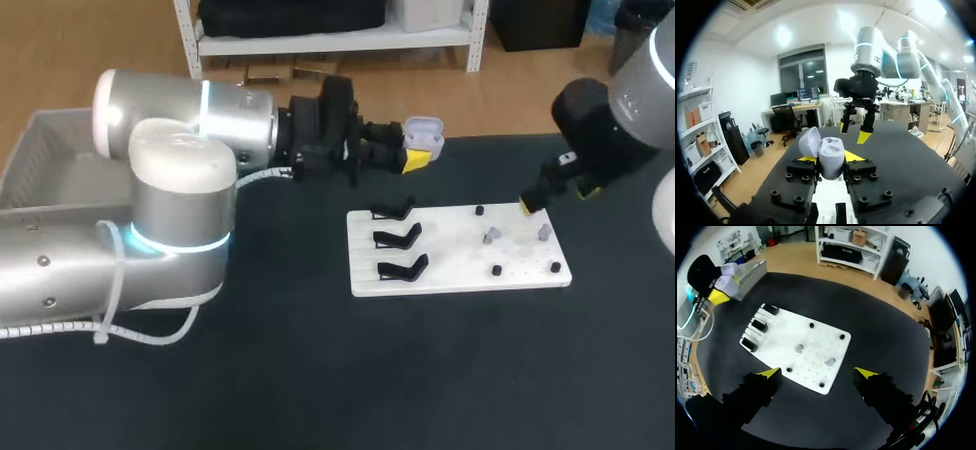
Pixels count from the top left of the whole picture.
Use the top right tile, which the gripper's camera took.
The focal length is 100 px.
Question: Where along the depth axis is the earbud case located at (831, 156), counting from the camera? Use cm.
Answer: The depth is 8.0 cm.

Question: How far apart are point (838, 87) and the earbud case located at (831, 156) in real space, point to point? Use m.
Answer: They're about 0.182 m apart.

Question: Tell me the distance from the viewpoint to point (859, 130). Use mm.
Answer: Point (859, 130) sits about 584 mm away.

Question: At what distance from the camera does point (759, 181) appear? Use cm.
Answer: Approximately 86.3 cm.

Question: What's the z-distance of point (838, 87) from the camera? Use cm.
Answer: Depth: 23.1 cm.

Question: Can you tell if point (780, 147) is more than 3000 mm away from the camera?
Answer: no

